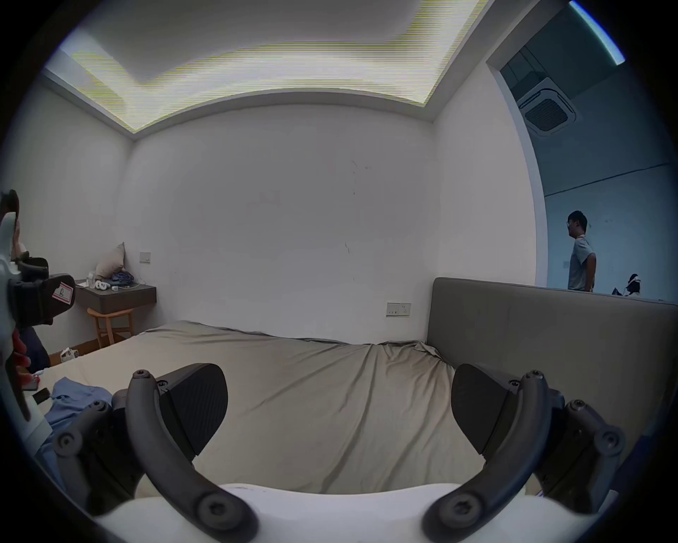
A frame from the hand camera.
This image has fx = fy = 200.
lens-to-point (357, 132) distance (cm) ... 132
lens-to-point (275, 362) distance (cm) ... 96
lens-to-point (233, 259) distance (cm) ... 132
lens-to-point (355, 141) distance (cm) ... 133
